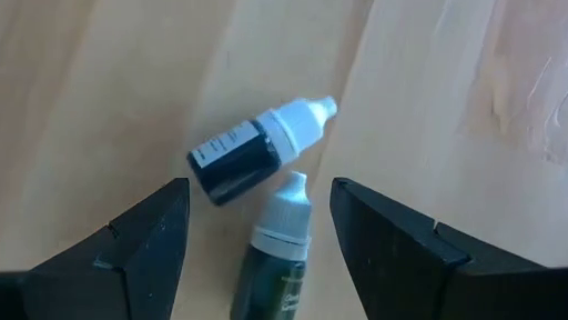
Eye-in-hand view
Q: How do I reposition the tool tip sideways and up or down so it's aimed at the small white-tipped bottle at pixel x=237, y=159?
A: 1.0 centimeters to the left, then 1.5 centimeters up
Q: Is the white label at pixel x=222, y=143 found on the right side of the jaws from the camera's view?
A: no
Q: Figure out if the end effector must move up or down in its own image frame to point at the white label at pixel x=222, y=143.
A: up
